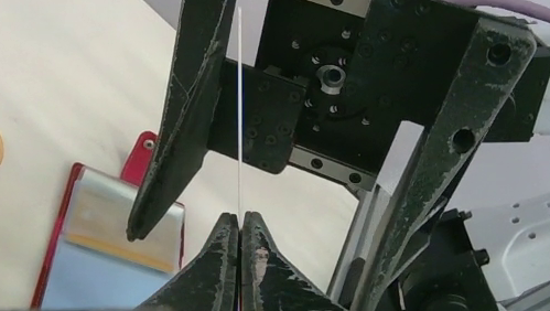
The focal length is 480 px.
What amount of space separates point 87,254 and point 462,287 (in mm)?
285

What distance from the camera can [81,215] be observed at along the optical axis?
1.126ft

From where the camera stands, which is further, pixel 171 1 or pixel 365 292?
pixel 171 1

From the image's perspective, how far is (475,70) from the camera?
17.5 cm

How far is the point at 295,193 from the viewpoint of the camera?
0.574m

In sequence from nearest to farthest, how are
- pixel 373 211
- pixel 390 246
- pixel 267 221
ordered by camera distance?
pixel 390 246 → pixel 267 221 → pixel 373 211

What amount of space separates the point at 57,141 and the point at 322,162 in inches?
10.10

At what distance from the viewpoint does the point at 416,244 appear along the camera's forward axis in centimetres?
22.1

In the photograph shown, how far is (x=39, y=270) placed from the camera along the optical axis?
305mm

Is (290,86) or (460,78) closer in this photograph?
(460,78)

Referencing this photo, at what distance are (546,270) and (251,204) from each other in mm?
269

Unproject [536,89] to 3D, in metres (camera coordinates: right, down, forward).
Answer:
(0.148, -0.037, 0.278)

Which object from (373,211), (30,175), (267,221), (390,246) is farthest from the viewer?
(373,211)

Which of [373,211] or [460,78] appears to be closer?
[460,78]

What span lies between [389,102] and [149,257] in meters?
0.231

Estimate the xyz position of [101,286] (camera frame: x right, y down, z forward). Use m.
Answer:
(-0.118, 0.089, 0.316)

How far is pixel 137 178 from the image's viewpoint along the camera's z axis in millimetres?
414

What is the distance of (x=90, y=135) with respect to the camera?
0.418 meters

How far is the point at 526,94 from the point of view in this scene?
0.279 metres

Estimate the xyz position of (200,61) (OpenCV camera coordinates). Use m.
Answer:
(-0.031, -0.038, 0.191)

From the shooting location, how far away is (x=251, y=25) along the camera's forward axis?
0.697 meters

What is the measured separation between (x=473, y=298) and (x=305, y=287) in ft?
1.107

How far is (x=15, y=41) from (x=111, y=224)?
216 mm
